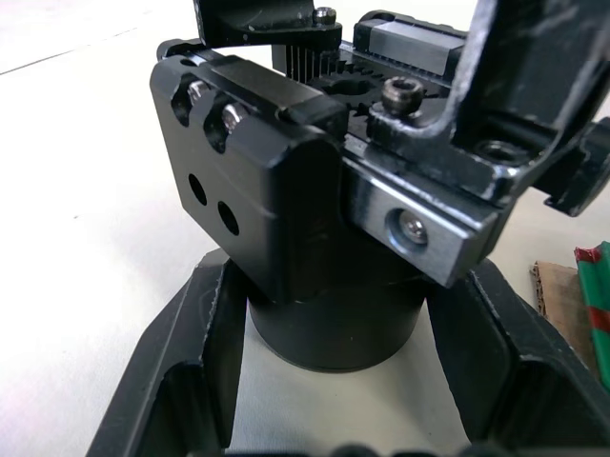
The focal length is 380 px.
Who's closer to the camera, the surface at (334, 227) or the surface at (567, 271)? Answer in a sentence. Of the surface at (334, 227) and the surface at (567, 271), the camera is closer to the surface at (334, 227).
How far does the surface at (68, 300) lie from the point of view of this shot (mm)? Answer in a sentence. The picture puts the surface at (68, 300) at a depth of 102 millimeters.
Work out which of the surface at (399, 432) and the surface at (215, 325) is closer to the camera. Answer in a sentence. In the comparison between the surface at (399, 432) and the surface at (215, 325), the closer to the camera is the surface at (215, 325).
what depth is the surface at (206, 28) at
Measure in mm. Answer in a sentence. The surface at (206, 28) sits 72 millimeters from the camera.
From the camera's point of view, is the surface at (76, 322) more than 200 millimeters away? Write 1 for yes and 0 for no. 0
